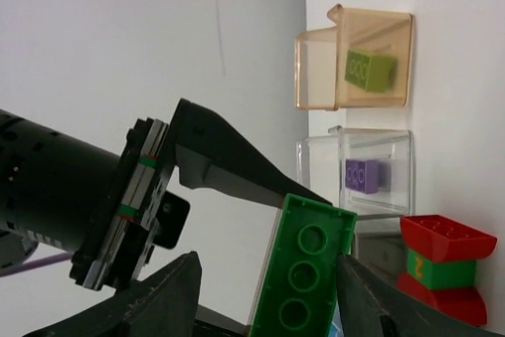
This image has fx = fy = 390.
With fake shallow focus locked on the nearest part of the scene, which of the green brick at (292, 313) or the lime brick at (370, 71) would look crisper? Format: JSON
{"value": "the green brick"}
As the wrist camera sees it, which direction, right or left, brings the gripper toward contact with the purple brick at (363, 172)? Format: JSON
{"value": "right"}
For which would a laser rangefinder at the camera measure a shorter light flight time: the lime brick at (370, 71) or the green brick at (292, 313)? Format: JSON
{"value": "the green brick"}
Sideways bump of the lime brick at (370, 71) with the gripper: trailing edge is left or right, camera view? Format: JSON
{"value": "left"}
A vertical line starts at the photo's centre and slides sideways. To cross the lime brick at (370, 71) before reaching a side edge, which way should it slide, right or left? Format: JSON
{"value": "right"}
